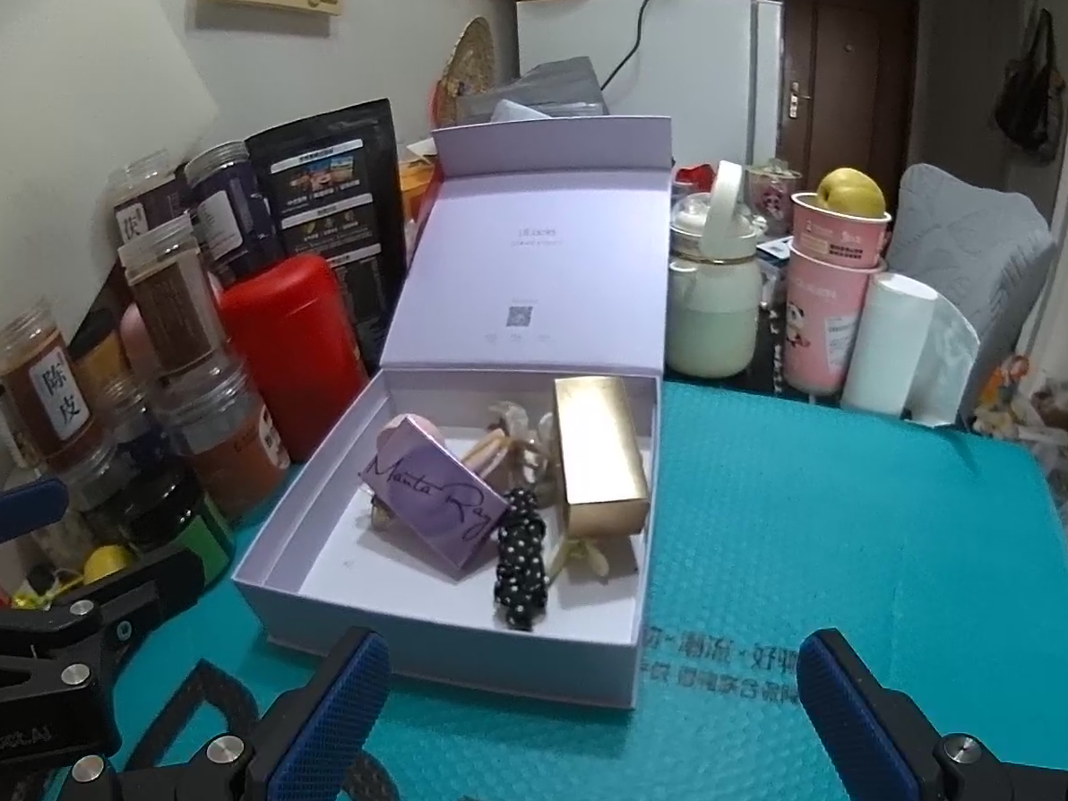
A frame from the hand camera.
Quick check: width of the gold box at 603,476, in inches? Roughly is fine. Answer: The gold box at 603,476 is roughly 2 inches across.
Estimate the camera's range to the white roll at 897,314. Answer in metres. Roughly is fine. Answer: The white roll at 897,314 appears at a camera distance of 0.39 metres.
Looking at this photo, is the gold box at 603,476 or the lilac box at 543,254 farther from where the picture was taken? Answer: Seen from the camera, of the gold box at 603,476 and the lilac box at 543,254 the further one is the lilac box.
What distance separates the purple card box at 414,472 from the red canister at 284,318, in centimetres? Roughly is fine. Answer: The distance separating the purple card box at 414,472 and the red canister at 284,318 is roughly 17 centimetres.
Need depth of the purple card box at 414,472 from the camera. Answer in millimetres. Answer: The purple card box at 414,472 appears at a camera distance of 329 millimetres.
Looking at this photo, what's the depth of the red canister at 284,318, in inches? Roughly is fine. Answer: The red canister at 284,318 lies at roughly 14 inches from the camera.
